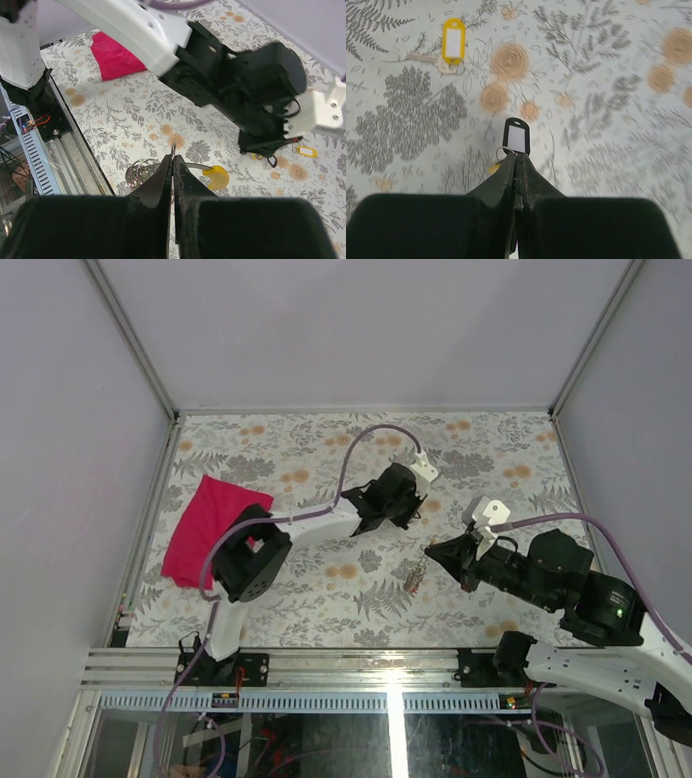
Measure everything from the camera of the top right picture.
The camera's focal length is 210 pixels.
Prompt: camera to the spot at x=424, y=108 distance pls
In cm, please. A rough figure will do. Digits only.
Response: 21

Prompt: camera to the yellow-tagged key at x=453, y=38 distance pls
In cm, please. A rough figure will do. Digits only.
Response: 21

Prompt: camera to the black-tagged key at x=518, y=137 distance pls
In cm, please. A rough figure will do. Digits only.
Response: 17

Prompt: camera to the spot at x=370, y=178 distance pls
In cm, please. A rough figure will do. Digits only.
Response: 21

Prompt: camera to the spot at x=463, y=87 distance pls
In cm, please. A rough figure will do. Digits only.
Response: 21

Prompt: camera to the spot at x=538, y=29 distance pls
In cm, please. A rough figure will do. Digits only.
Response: 22

